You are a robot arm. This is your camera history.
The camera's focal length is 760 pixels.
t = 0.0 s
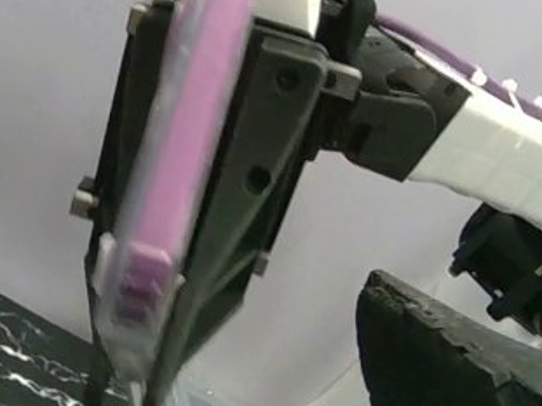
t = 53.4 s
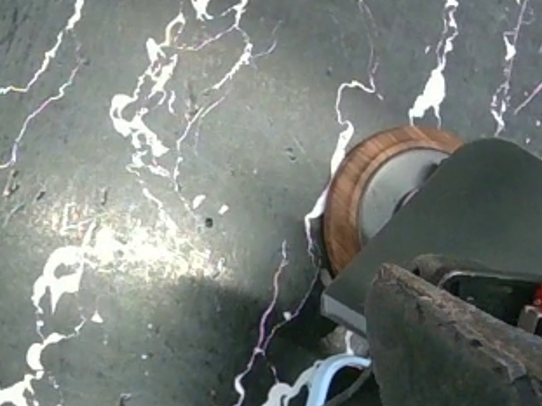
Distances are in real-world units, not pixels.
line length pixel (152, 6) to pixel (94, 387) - 16.3cm.
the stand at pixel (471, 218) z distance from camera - 30.5cm.
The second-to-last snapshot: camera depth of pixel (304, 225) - 88.2cm.
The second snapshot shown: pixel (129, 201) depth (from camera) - 30.9cm.
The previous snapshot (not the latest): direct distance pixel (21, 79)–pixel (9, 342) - 25.0cm.
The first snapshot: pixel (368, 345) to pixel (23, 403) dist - 56.5cm.
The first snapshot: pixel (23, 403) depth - 63.5cm.
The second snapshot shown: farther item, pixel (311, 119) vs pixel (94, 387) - Pixel (311, 119).
